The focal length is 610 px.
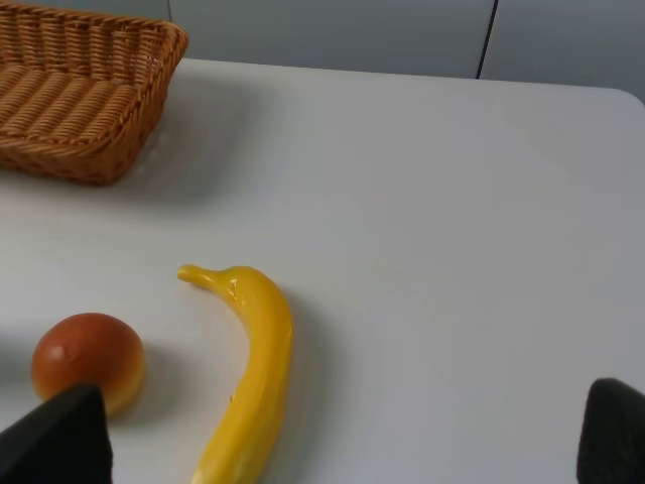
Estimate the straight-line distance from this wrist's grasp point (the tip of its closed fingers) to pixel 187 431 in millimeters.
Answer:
291

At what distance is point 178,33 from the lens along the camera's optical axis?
0.558 m

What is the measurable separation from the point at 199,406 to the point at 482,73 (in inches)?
22.19

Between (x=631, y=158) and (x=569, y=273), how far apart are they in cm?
16.9

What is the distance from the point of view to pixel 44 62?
2.006 feet

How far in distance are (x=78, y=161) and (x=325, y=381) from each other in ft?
0.850

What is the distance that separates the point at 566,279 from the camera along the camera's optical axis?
47.3cm

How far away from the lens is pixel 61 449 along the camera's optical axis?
0.100 m

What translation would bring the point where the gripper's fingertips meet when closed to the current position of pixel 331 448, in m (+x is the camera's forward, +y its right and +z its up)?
(0.259, 0.002, -0.095)

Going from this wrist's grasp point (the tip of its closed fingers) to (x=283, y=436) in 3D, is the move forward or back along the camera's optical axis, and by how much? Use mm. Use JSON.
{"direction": "forward", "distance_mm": 262}

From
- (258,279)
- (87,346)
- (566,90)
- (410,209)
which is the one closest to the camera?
(87,346)

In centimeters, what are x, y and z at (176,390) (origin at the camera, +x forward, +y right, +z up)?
(40.2, -9.5, -9.5)

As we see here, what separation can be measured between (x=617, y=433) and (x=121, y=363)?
32.2cm

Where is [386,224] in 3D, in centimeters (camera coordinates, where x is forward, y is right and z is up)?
(50.7, 5.5, 1.8)

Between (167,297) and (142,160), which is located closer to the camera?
(167,297)

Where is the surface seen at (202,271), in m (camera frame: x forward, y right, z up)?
(0.450, -0.088, -0.019)

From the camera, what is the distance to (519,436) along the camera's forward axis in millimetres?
387

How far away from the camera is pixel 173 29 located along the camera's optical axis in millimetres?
561

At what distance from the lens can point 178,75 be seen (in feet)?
2.105

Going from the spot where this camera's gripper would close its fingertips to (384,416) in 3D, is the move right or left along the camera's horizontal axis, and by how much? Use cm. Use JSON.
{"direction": "right", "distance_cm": 3.6}

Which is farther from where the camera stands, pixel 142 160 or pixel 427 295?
pixel 142 160

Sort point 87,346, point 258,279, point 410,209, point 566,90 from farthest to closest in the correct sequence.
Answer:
point 566,90 > point 410,209 > point 258,279 > point 87,346

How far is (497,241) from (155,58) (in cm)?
35.7

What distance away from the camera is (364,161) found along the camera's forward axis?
22.00 inches

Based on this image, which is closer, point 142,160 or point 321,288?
point 321,288

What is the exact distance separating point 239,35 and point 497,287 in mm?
483

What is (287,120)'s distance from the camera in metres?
0.596
